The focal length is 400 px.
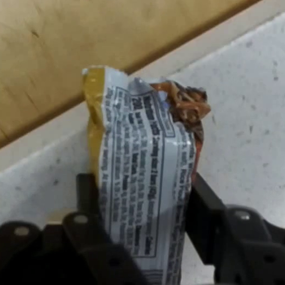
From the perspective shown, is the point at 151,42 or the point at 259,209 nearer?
the point at 259,209

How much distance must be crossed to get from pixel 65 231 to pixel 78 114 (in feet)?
0.289

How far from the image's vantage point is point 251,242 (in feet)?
0.359

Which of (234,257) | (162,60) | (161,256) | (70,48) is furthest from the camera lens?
(70,48)

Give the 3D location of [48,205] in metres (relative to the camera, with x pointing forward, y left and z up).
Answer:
(0.184, 0.045, -0.030)

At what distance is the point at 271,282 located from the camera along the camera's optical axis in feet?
0.304

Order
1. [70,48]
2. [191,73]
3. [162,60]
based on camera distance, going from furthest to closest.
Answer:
1. [70,48]
2. [162,60]
3. [191,73]

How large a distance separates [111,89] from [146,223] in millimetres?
53

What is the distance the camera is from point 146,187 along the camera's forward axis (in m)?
0.150

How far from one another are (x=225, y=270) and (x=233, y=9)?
0.869ft

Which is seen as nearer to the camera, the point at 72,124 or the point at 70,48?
the point at 72,124

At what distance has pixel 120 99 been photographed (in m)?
0.153

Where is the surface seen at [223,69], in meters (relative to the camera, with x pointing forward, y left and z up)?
(0.187, -0.035, 0.032)

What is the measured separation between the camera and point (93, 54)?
12.59 inches

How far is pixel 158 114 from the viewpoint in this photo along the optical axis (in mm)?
154

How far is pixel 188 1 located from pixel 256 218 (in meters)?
0.240

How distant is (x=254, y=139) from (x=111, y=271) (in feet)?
0.424

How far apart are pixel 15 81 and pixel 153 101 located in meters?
0.188

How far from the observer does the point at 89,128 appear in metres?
0.155

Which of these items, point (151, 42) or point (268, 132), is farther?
point (151, 42)

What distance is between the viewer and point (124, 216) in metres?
0.153

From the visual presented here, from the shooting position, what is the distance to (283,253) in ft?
0.344

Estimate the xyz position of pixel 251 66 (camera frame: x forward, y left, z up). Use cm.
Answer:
(19.0, -4.7, 3.4)
